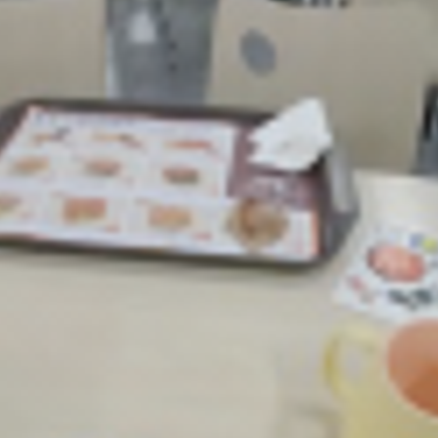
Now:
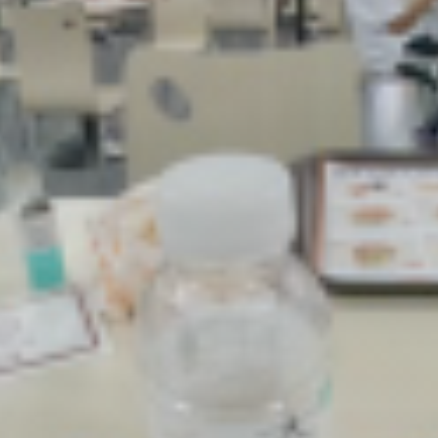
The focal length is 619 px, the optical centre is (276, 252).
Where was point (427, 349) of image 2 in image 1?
out of view
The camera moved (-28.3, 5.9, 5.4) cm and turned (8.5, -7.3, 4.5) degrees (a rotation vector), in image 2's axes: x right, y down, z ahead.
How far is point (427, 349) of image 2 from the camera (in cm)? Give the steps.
In image 1: out of view, so can't triangulate
Depth by eye: about 43.7 cm
